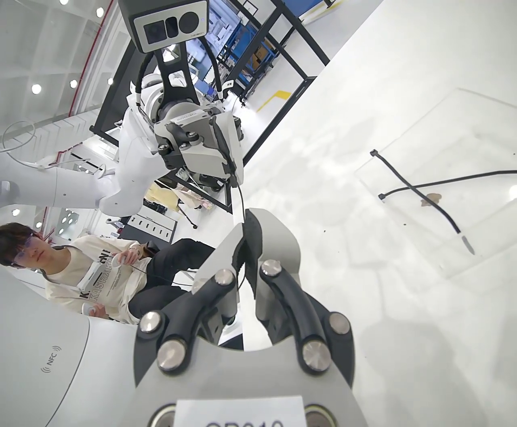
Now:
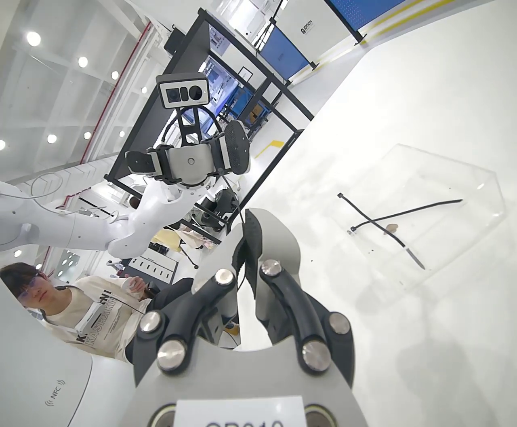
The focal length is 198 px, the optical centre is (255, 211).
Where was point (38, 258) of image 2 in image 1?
[37, 217]
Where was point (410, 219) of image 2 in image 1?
[458, 190]
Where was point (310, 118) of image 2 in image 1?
[325, 62]
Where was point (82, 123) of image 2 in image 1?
[67, 70]
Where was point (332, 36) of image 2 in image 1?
out of view
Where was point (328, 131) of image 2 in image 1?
[352, 76]
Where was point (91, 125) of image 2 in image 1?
[76, 72]
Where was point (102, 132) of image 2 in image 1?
[89, 79]
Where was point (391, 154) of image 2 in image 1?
[436, 105]
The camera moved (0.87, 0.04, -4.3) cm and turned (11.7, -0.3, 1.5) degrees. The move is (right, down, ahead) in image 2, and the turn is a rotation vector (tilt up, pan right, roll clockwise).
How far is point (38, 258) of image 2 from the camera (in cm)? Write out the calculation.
In image 1: (37, 217)
Lens distortion: too large to triangulate
Depth by eye ≈ 304.6 cm
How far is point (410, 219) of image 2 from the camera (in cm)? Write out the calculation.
In image 1: (458, 190)
Lens distortion: too large to triangulate
Depth by eye ≈ 18.9 cm
